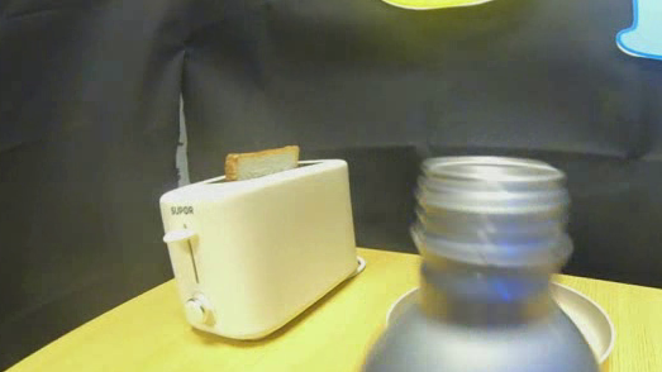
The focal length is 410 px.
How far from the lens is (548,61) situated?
48.3cm

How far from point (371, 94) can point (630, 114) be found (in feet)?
1.265

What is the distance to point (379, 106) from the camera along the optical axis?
2.155ft

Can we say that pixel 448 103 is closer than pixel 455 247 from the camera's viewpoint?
No

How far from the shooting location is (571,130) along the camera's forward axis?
471 mm

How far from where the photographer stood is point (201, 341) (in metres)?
0.391

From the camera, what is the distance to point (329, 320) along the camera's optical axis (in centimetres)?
39.0

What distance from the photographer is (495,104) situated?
1.755 ft

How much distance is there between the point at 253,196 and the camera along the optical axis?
373mm

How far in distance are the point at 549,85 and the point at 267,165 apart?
367 mm

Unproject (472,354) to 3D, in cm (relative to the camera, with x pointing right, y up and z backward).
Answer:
(2.6, -3.6, -6.9)

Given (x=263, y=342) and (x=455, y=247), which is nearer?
(x=455, y=247)

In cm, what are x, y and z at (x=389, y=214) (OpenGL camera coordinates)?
(9.3, -5.2, -66.1)

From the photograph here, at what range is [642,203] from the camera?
0.415 meters

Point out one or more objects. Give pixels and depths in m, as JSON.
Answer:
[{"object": "white toaster", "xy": [258, 249], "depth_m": 0.376}, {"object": "white bowl", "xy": [589, 319], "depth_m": 0.289}]

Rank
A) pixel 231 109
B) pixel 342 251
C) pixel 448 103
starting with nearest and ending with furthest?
pixel 342 251, pixel 448 103, pixel 231 109

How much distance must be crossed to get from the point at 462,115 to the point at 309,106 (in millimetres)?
292

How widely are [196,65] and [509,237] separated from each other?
3.465 ft
